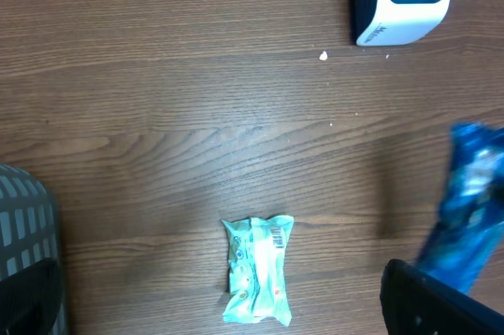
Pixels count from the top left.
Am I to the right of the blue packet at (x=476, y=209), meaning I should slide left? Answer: no
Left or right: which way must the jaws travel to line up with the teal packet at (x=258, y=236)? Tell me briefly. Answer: Right!
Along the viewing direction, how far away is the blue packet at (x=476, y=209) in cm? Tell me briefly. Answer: The blue packet at (x=476, y=209) sits about 26.7 cm away.
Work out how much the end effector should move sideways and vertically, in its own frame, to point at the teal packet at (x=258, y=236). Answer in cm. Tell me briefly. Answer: It's 4.8 cm right and 15.4 cm down.
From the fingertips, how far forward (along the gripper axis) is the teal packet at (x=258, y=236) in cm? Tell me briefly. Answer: Approx. 21.3 cm.
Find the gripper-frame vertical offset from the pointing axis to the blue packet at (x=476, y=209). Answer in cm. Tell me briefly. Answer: Go 7.8 cm down.
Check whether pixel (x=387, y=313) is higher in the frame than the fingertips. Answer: No.
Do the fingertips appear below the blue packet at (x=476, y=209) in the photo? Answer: Yes.
